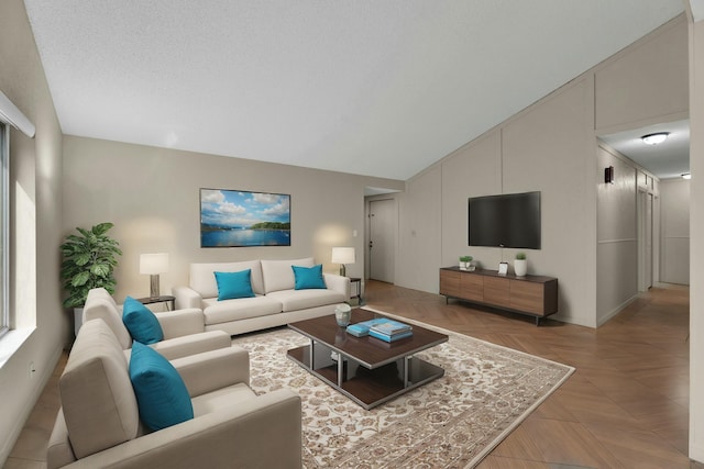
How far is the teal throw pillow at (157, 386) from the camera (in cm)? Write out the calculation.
Edge pixels: (136, 341), (158, 430)
Physical size ≈ 35.9 cm
Size in pixels = √((158 − 136)² + (430 − 341)²) = 92 px
Focal length ≈ 330 px
Distance from the camera = focal length × physical size / size in pixels = 330 × 35.9 / 92 = 128.8 cm
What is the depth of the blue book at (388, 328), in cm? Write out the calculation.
Edge pixels: (376, 324), (410, 333)
Physical size ≈ 30.3 cm
Size in pixels = √((410 − 376)² + (333 − 324)²) = 35 px
Distance from the camera = focal length × physical size / size in pixels = 330 × 30.3 / 35 = 285.7 cm
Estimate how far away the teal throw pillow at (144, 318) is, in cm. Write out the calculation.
Edge pixels: (127, 296), (153, 344)
Physical size ≈ 38.7 cm
Size in pixels = √((153 − 127)² + (344 − 296)²) = 55 px
Distance from the camera = focal length × physical size / size in pixels = 330 × 38.7 / 55 = 232.2 cm
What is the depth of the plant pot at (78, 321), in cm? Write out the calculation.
Edge pixels: (75, 307), (76, 335)
Physical size ≈ 29.8 cm
Size in pixels = √((76 − 75)² + (335 − 307)²) = 28 px
Distance from the camera = focal length × physical size / size in pixels = 330 × 29.8 / 28 = 351.2 cm
